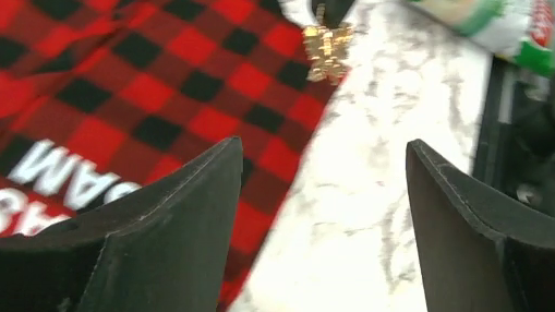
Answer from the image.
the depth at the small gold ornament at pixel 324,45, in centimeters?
roughly 19.4 cm

